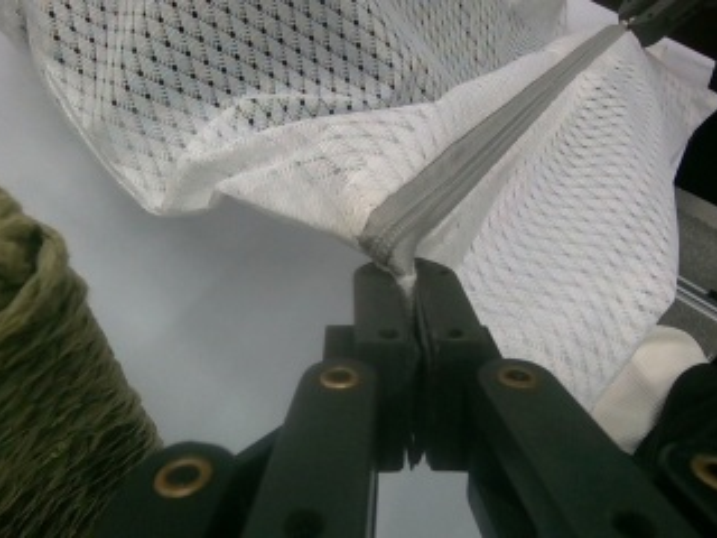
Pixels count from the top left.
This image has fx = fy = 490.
**Find the depth of pixel [299, 285]. A rough figure will do.**
Maybe 21 cm.

**Find the depth of pixel [341, 422]. A rough figure will do.**
Maybe 6 cm.

**Find the depth of pixel [117, 86]. A rough figure will do.**
Maybe 17 cm.

**Find the depth of pixel [146, 422]. A rough figure will do.**
Maybe 12 cm.

